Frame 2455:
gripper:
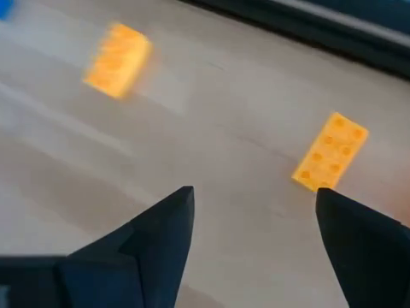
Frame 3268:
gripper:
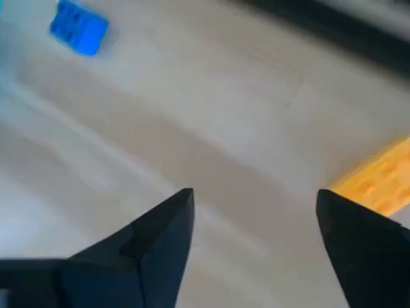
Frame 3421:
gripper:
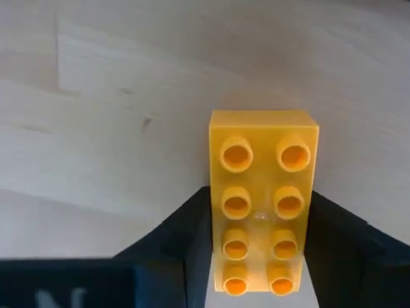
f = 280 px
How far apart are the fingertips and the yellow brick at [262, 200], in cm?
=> 2.8
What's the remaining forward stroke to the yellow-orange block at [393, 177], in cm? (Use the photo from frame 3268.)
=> 6.5
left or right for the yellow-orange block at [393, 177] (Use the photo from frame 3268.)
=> right
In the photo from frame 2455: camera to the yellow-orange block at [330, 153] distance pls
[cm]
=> 22.6
